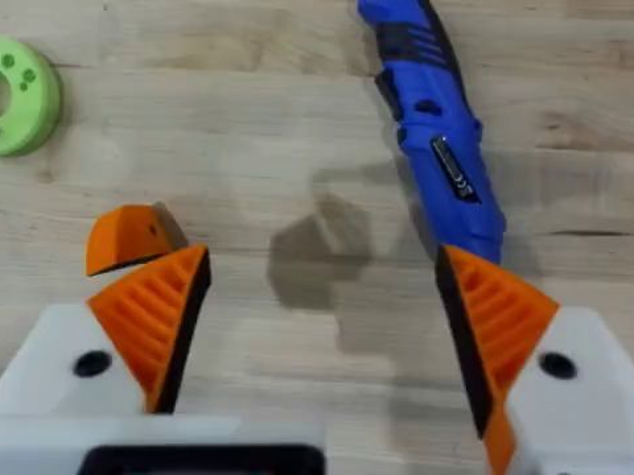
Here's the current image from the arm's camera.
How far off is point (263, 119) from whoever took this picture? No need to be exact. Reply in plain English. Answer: From the lens, point (263, 119) is about 36 centimeters away.
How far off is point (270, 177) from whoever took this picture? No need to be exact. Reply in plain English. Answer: From the lens, point (270, 177) is about 36 centimeters away.
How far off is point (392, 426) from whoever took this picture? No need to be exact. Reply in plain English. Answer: From the lens, point (392, 426) is about 37 centimeters away.
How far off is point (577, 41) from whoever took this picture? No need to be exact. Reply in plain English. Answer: From the lens, point (577, 41) is about 34 centimeters away.
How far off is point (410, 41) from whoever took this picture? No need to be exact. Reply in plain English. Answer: From the lens, point (410, 41) is about 31 centimeters away.
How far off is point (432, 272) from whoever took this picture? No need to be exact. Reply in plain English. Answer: From the lens, point (432, 272) is about 36 centimeters away.
